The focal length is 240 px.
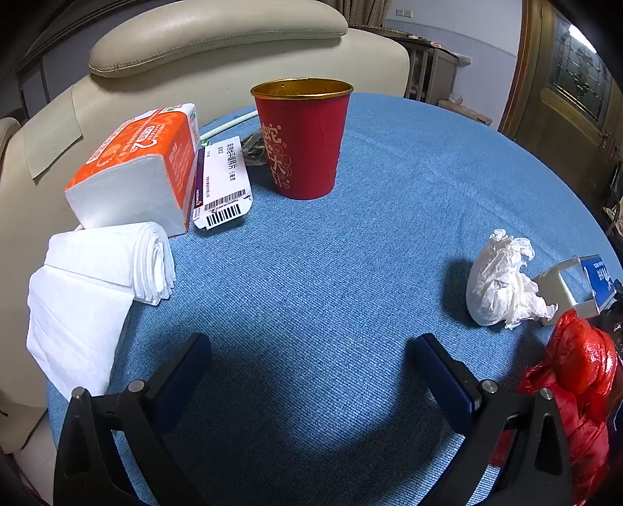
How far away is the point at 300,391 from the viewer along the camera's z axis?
0.322ft

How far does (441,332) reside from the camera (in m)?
0.112

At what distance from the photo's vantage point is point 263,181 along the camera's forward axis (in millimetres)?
192

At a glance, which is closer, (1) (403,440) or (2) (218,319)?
(1) (403,440)

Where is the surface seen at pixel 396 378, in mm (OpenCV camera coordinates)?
(41, 53, 100)

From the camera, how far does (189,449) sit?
0.077 metres

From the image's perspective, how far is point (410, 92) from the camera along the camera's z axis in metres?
1.378

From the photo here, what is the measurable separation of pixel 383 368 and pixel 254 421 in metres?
0.065

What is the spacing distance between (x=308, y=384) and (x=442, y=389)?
0.059 m

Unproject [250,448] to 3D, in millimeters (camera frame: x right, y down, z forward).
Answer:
(-26, 80, 81)

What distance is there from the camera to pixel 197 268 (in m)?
0.138

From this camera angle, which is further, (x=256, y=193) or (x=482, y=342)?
(x=256, y=193)

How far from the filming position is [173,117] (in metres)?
0.137

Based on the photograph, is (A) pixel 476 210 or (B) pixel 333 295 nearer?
(B) pixel 333 295

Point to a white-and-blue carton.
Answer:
[576,283]

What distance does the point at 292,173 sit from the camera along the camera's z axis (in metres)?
0.157

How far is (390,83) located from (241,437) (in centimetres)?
82.6
